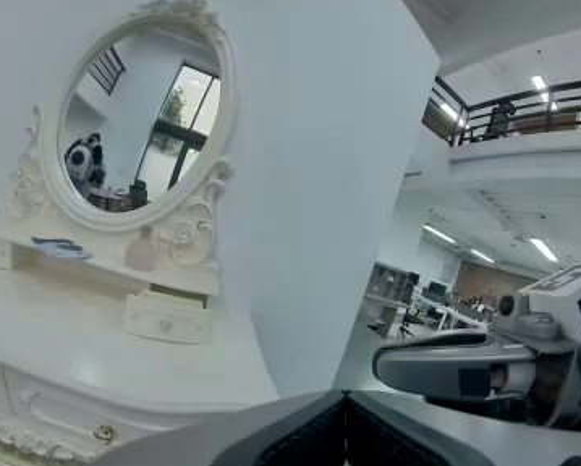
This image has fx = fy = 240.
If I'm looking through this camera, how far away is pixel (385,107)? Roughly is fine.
84cm
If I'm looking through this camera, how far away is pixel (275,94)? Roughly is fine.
73cm
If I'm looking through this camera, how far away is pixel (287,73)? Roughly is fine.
73cm
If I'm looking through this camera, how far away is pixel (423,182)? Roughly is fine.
314cm
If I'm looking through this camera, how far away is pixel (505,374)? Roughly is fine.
9cm
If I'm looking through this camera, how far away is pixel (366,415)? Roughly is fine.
7cm
